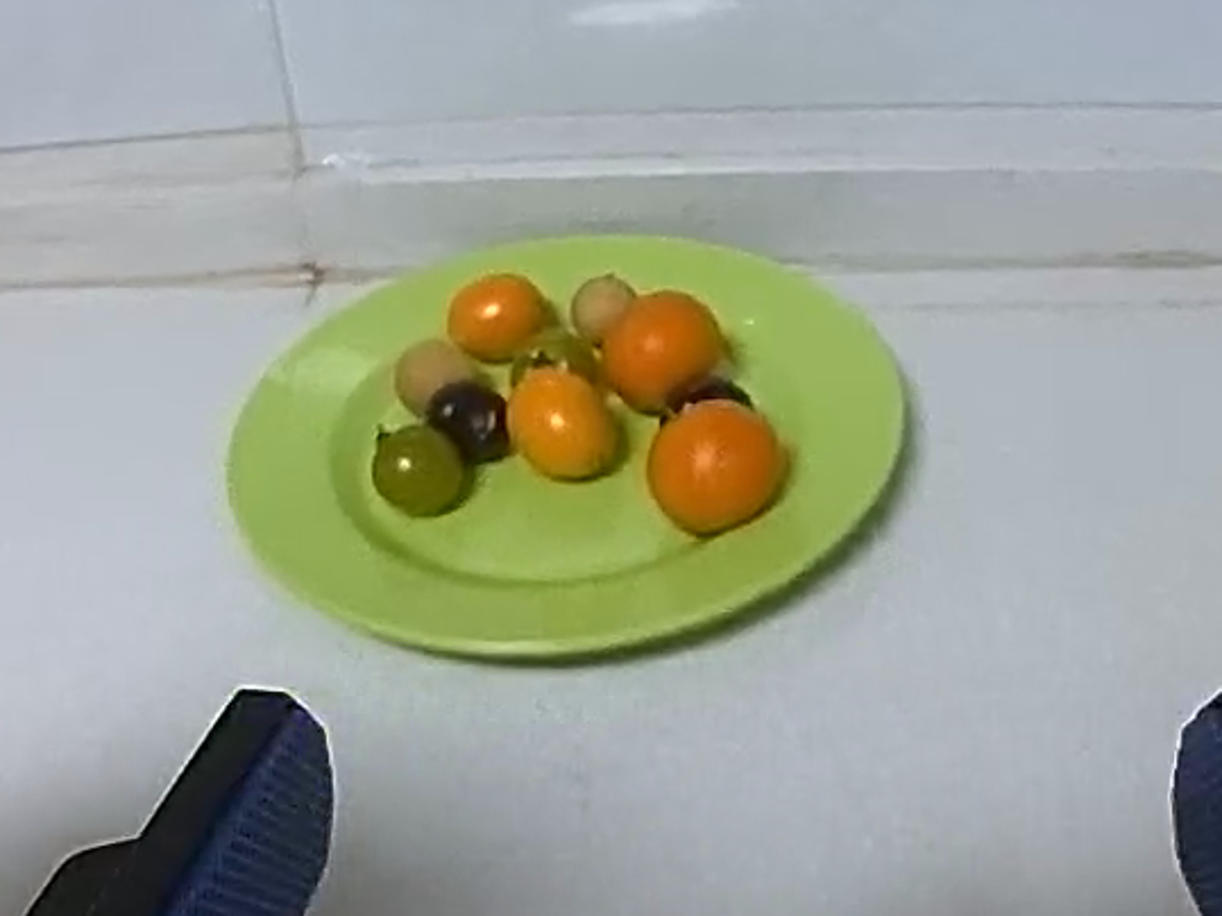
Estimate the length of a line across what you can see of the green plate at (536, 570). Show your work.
Physical span ≈ 21.8 cm
Edge pixels: (227, 483), (904, 415)
Span in the image = √((904 − 227)² + (483 − 415)²) = 680 px
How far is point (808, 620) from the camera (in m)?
0.392
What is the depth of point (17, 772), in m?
0.343
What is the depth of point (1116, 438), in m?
0.456
